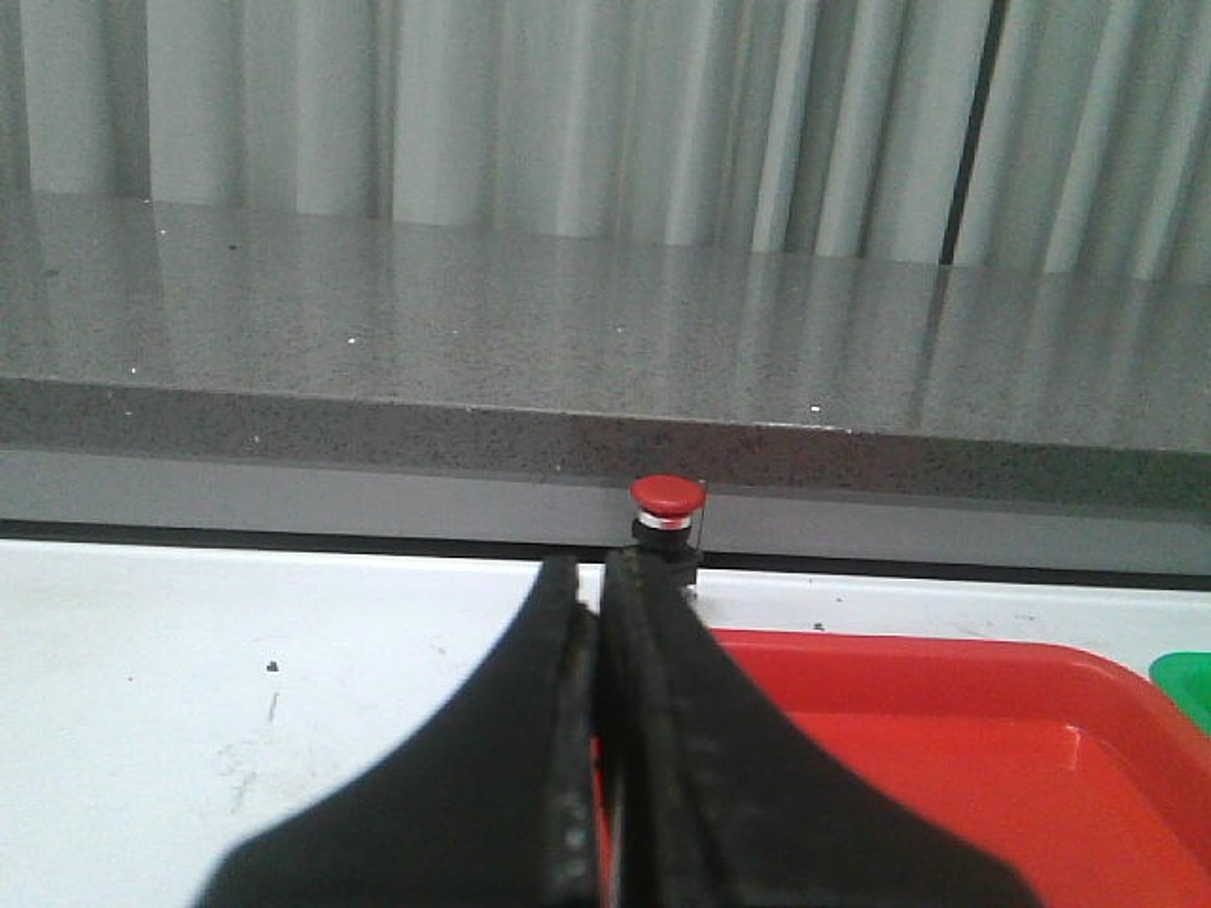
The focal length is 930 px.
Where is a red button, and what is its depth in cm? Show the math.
Pixel: (666, 496)
Opposite edges: (632, 496), (704, 496)
Span in the image = 704 - 632 = 72 px
Actual span: about 3.7 cm
Depth = focal length * actual span / span in the image = 930 * 3.7 / 72 = 47.8 cm
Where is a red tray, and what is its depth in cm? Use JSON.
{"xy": [1041, 751], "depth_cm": 41.9}
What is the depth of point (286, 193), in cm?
109.3
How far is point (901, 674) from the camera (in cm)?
43.3
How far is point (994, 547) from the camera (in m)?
0.576
